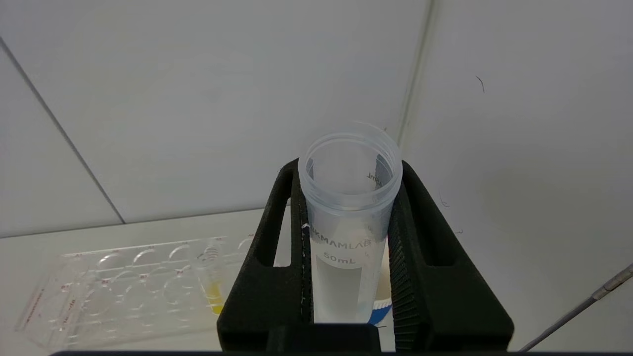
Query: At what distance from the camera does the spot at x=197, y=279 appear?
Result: 15.0 in
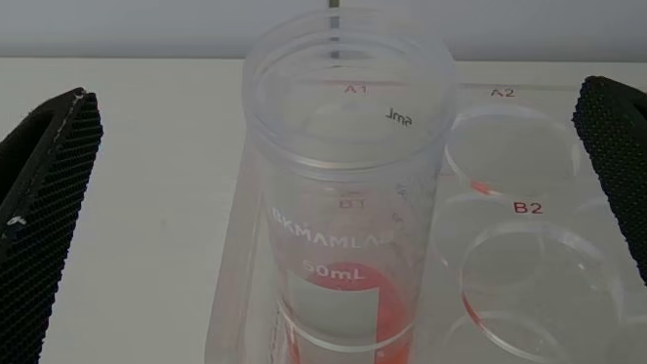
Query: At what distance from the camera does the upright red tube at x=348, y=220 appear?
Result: 3.7 in
